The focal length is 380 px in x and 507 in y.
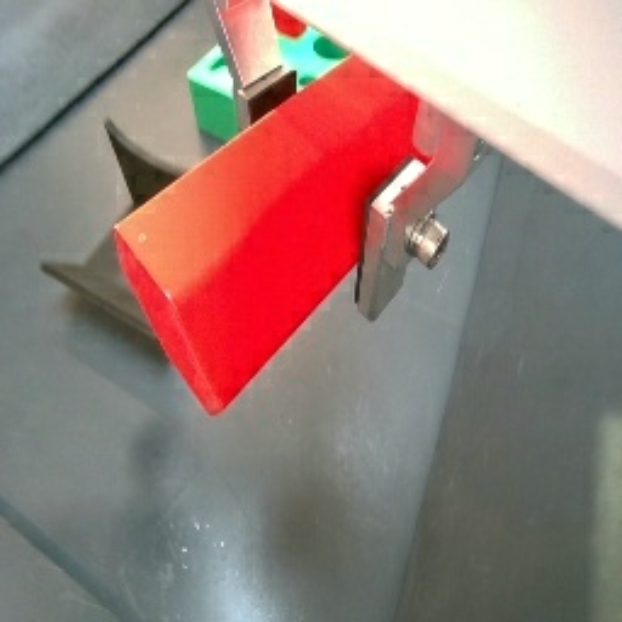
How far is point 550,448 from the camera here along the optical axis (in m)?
0.201

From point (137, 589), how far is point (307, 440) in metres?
0.129

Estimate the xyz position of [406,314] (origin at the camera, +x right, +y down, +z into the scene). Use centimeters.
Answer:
(8.7, 0.2, 32.2)

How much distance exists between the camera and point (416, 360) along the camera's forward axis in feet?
0.990

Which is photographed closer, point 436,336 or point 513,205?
point 436,336

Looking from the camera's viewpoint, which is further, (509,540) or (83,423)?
(83,423)

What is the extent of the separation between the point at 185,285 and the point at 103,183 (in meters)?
0.385

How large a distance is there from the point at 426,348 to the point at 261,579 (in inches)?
6.99

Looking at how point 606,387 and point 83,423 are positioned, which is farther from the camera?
point 83,423

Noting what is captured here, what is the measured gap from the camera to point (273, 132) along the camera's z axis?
110 mm

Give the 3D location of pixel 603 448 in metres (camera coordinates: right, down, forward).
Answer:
(0.145, 0.050, 0.182)

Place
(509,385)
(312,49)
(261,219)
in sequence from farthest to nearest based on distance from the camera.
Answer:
(312,49) > (509,385) > (261,219)

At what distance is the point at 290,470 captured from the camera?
0.872 ft

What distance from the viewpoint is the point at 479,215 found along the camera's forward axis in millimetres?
373

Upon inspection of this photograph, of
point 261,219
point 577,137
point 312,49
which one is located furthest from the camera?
point 312,49

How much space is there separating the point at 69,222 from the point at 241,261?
1.203 ft

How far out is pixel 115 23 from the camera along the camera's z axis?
513mm

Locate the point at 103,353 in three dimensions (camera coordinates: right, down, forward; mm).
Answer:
(-166, 26, 311)

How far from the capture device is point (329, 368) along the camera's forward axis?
301 millimetres

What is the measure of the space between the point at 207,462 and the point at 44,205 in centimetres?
28.9

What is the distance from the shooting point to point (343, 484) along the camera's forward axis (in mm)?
260

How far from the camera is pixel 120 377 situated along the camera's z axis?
11.84 inches

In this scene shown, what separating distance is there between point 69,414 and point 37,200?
0.209m
